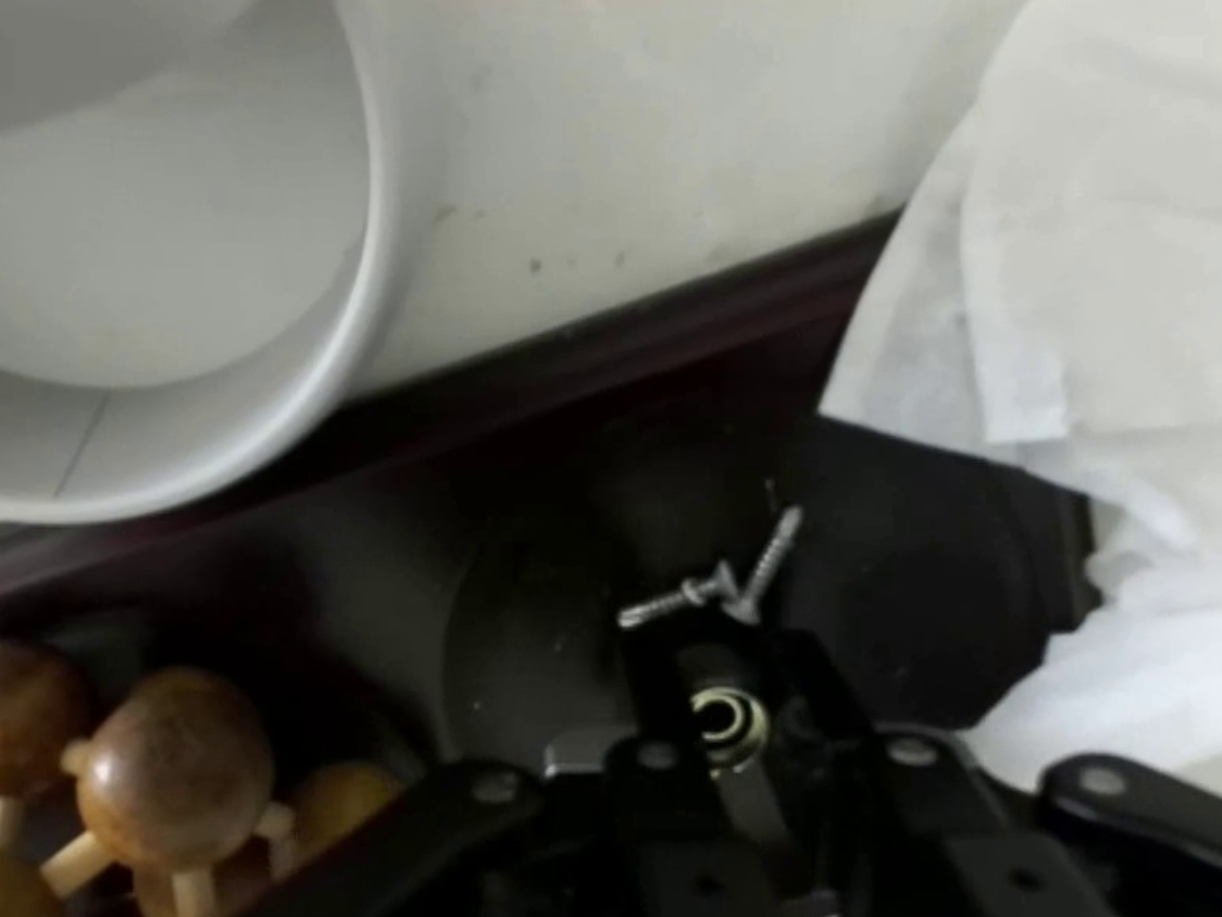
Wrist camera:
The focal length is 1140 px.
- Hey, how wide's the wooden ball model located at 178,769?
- 2.4 cm.
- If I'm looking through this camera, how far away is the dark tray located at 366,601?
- 16.9 cm.
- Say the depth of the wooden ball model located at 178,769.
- 13.9 cm.
